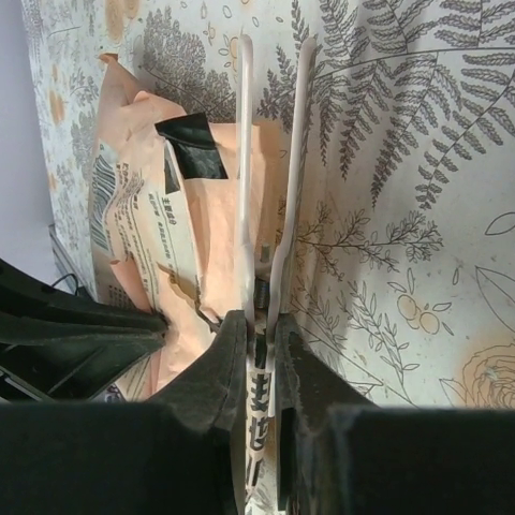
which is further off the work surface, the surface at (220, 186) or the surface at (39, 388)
the surface at (39, 388)
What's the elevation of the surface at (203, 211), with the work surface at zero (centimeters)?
3.6 cm
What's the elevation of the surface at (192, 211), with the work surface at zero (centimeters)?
4.0 cm
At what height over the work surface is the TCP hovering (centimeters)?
5.6 cm
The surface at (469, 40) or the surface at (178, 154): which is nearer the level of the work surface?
the surface at (469, 40)
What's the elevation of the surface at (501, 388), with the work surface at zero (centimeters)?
0.0 cm
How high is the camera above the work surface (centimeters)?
13.1 cm
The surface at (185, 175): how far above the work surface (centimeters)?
4.3 cm
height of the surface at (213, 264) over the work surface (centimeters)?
3.2 cm
